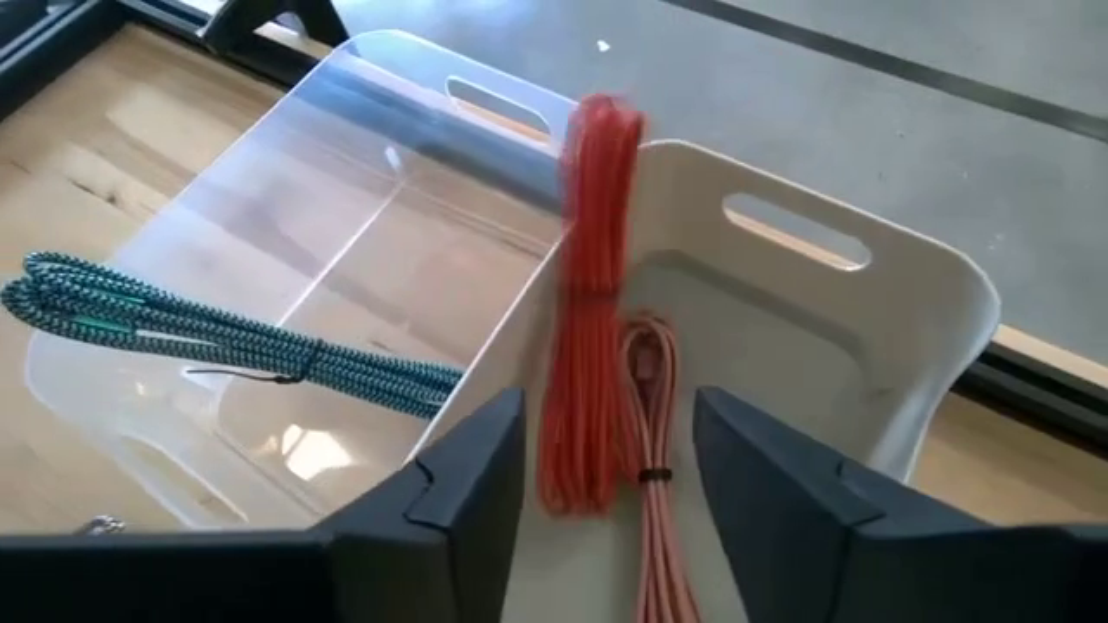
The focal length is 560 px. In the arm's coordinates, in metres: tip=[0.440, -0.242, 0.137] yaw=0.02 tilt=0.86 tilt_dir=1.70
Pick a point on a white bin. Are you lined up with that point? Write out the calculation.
White bin: at (901, 329)
Where the gripper would land, going straight down: (632, 516)
Gap right in the image ≈ 0.107 m
Gap up in the image ≈ 0.062 m
Image right, in the arm's axes = (cos(yaw), sin(yaw)) = (cos(0.02), sin(0.02)) = (1.000, 0.020)
Image up, in the arm's axes = (-sin(yaw), cos(yaw)) = (-0.020, 1.000)
Move = gap right · image right + gap up · image up = 0.107 · (1.000, 0.020) + 0.062 · (-0.020, 1.000) = (0.106, 0.064) m
Target = tip + move = (0.440, -0.242) + (0.106, 0.064) = (0.546, -0.178) m
Distance to move = √(0.106² + 0.064²) = 0.124 m
Lined up (within 0.02 m)? 0.124 ≥ 0.02, so no
